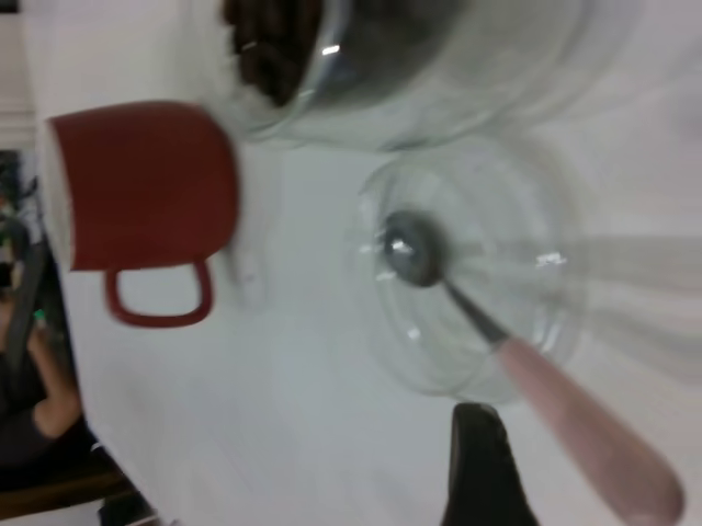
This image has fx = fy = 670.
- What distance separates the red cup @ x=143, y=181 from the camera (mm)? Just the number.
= 332
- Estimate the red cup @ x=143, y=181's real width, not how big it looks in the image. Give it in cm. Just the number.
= 11.0
